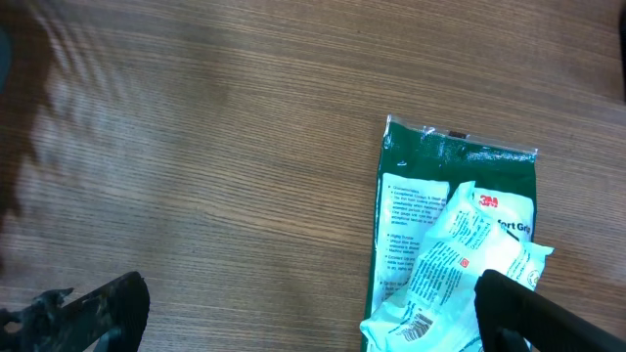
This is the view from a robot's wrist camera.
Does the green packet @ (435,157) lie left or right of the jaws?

right

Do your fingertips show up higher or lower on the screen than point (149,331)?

higher

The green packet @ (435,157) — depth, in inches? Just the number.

9.8

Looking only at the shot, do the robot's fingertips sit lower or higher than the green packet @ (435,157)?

lower

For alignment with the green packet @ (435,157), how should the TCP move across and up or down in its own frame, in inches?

right 3.8; down 1.0

